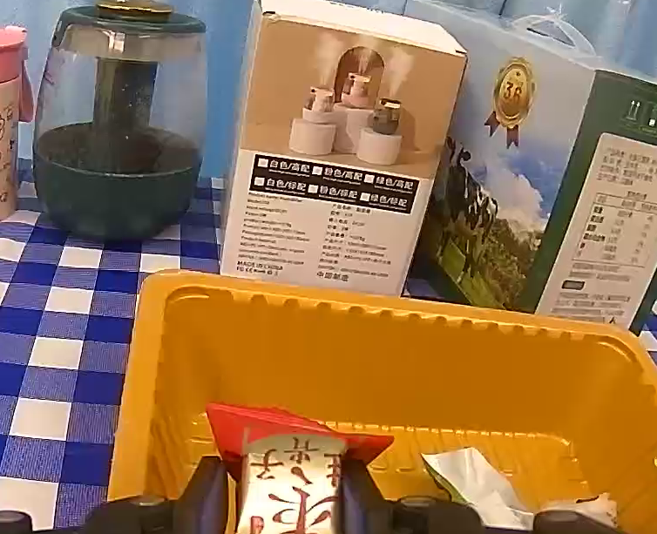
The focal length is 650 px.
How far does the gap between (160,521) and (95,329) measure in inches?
11.30

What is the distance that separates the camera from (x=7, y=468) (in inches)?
10.11

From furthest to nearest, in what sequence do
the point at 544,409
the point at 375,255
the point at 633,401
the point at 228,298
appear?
the point at 375,255
the point at 544,409
the point at 633,401
the point at 228,298

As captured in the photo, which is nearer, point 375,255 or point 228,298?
point 228,298

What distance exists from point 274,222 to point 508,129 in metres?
0.167

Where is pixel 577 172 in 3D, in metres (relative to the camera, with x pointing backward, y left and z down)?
(-0.358, -0.145, -0.056)

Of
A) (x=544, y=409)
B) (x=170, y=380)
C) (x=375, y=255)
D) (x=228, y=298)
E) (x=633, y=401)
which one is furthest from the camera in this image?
(x=375, y=255)

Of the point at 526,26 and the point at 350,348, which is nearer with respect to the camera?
the point at 350,348

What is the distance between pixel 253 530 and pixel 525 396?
0.254 meters

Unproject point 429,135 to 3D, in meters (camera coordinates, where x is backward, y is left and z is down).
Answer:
(-0.418, -0.066, -0.086)

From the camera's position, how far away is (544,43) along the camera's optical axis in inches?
15.02

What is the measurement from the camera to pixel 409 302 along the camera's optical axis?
1.053ft

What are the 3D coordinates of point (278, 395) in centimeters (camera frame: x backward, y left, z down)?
(-32.0, 2.5, 6.4)

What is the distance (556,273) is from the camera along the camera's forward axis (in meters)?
0.392

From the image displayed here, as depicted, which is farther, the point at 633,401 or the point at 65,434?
the point at 633,401

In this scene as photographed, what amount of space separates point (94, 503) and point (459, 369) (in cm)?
19.2

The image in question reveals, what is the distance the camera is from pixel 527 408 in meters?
0.348

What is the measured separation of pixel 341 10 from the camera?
41.7 cm

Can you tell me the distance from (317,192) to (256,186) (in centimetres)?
4.0

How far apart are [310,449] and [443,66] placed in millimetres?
315

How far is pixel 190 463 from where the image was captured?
11.13 inches

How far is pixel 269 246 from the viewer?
0.441 m

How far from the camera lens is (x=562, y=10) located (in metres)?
0.616
